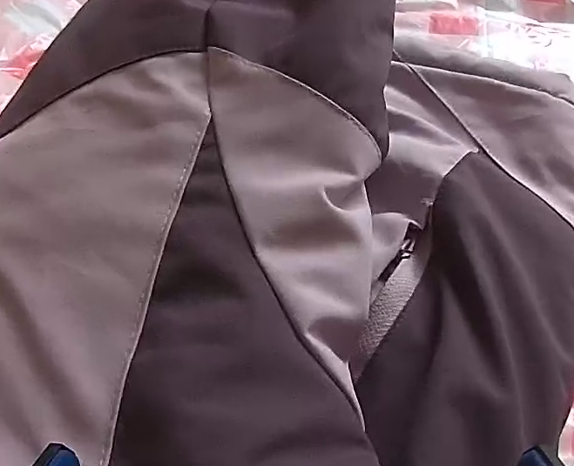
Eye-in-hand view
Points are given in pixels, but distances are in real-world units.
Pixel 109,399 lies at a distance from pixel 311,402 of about 2.9 inches.
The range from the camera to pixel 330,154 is 8.7 inches.
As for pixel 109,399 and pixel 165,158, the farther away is pixel 165,158.
